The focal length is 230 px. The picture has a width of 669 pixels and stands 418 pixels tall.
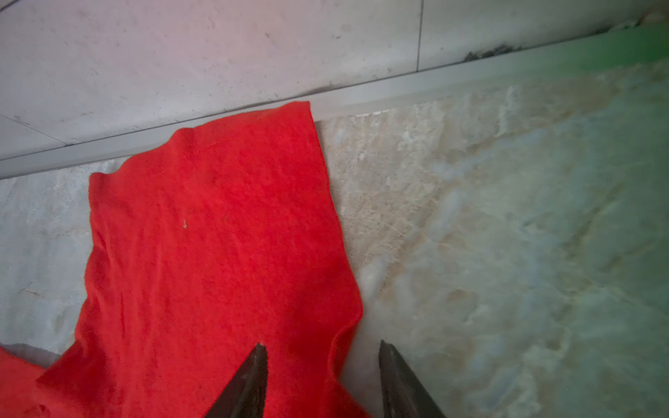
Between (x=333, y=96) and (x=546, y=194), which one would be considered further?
(x=333, y=96)

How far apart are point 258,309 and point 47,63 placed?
0.630ft

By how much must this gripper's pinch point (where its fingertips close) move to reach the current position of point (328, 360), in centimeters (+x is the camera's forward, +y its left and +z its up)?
(0.7, -0.3, -0.5)

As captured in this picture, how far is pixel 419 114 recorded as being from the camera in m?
0.114

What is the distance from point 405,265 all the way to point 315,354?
0.176ft

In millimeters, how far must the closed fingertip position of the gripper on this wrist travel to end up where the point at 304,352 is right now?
13

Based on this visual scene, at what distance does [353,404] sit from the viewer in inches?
3.82

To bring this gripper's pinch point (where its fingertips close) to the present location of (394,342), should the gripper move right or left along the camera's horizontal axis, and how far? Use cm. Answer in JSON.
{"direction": "right", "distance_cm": 3.1}

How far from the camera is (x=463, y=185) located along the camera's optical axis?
0.102 m

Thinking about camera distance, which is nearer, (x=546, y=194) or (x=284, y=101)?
(x=546, y=194)

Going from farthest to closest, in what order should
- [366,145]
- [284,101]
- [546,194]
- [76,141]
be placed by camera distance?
[76,141], [284,101], [366,145], [546,194]

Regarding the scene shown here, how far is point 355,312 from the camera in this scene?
10.4cm

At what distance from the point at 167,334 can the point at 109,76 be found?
156mm

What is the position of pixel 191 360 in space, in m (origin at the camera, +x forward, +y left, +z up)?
(0.121, 0.068, -0.066)

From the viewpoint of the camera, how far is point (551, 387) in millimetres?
80

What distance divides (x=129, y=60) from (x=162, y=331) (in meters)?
0.149

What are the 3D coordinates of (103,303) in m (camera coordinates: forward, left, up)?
(0.151, 0.142, -0.049)

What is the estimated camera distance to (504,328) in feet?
0.286

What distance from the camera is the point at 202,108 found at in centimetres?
17.1

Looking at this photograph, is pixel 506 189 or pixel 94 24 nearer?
pixel 506 189

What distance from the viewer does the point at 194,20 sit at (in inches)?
4.49

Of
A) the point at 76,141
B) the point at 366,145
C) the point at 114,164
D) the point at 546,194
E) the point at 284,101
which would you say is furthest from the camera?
the point at 76,141

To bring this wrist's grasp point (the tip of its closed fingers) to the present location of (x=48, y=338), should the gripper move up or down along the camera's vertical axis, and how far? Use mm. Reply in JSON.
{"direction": "down", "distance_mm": 27}

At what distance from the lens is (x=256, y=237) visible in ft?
0.404

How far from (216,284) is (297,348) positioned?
54 mm

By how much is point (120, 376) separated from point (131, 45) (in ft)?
0.575

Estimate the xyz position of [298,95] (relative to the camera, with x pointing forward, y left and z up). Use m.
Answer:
(0.151, 0.017, 0.076)
